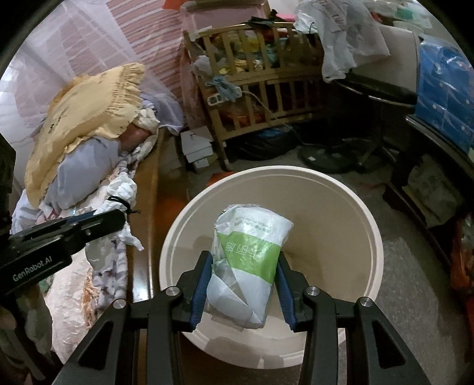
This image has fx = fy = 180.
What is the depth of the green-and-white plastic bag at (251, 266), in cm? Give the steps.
True size ≈ 4.0 cm
Opposite edges: (212, 255), (275, 273)
Size in pixels = √((275 - 212)² + (273 - 255)²) = 66 px
Distance from the camera = focal length × true size / size in pixels = 180 × 4.0 / 66 = 10.9 cm
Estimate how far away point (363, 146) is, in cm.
88.8
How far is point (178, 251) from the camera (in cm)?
23.1
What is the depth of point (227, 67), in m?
0.701
